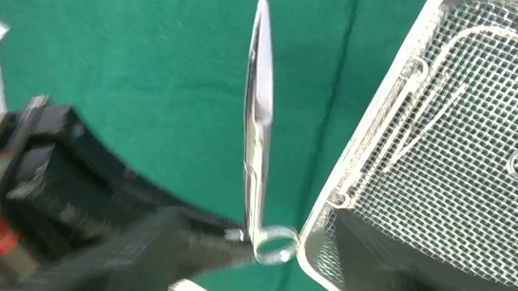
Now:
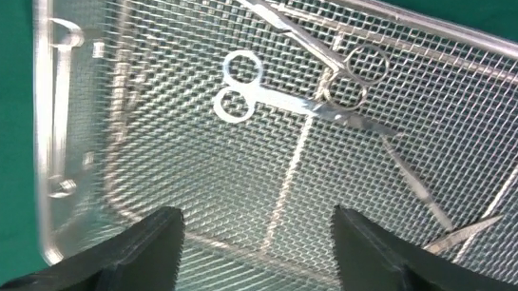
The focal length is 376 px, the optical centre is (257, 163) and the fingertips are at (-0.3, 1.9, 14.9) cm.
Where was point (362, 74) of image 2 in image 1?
out of view
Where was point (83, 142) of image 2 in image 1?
[361, 163]
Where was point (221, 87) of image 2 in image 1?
out of view
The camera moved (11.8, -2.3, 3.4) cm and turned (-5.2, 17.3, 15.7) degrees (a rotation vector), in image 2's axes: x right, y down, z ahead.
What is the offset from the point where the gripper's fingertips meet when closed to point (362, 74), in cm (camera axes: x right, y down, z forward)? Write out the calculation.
In image 1: out of view, so can't triangulate
Estimated depth: about 25.8 cm
Right of the camera = (x - centre x) * depth / focal length = (362 - 257) * 25.8 / 376 = 7.2 cm
Down from the camera = (y - centre y) * depth / focal length = (74 - 163) * 25.8 / 376 = -6.1 cm
From the fingertips = (right, down, depth) - fingertips = (7.2, -6.1, 25.8) - (-0.3, 1.9, 14.9) = (7.5, -8.0, 10.9) cm
Between the fingers? no
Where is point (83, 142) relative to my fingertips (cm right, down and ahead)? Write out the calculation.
In image 1: (361, 163)
Lens distortion: small
With the camera's turn undone = (361, 163) rotated by (5.2, -17.3, -15.7) degrees = (238, 117)
Disparity in x = 238 - 83 = 155 px
Pixels from centre = 238 - 257 = -19 px
Depth = (focal length * move right - pixels from centre * move ahead) / disparity = (376 * 11.8 - (-19) * 3.4) / 155 = (4436.8 - (-64.6)) / 155 = 4501.4 / 155 = 29.0 cm
Right of the camera: about -13.6 cm
Down from the camera: about -1.6 cm
From the fingertips = (right, down, depth) - fingertips = (-13.6, -1.6, 29.0) - (-0.3, 1.9, 14.9) = (-13.3, -3.5, 14.1) cm
Between the fingers? no
